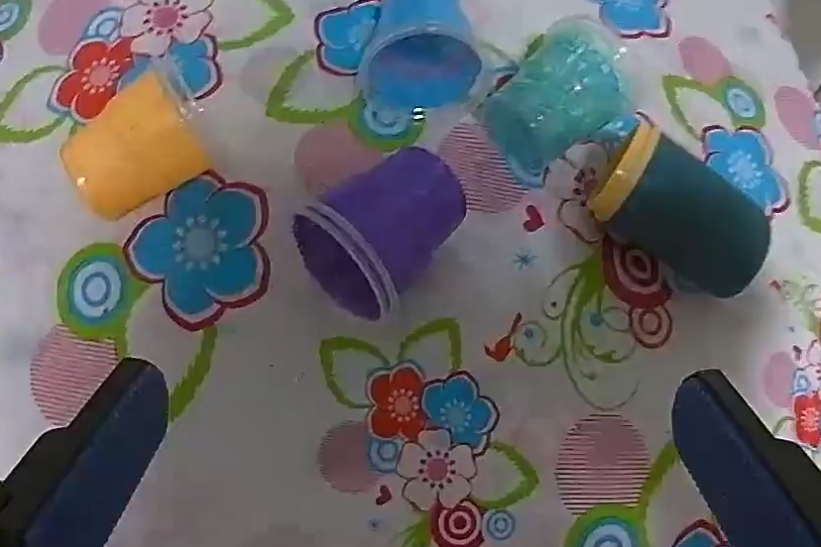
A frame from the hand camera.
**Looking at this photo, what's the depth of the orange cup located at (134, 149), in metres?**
0.292 m

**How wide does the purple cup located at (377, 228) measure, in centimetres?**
5.9 cm

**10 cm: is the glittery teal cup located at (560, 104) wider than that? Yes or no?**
no

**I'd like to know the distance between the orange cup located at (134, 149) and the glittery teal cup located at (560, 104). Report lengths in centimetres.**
23.5 cm

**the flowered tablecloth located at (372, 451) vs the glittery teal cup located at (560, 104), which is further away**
the glittery teal cup

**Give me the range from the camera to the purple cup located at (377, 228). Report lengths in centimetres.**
27.5 cm

